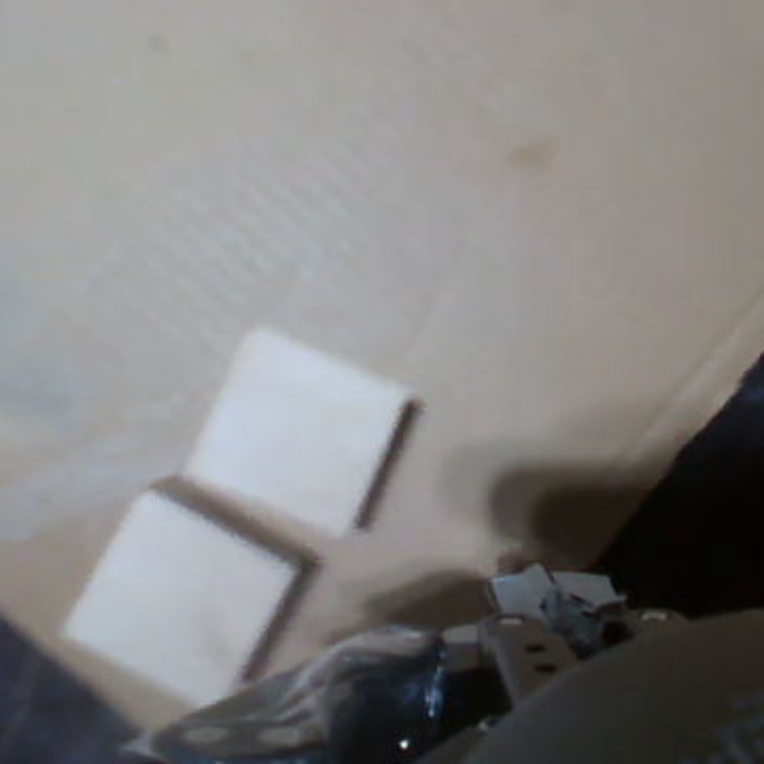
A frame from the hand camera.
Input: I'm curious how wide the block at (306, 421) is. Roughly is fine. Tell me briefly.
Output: The block at (306, 421) has a width of 5 cm.
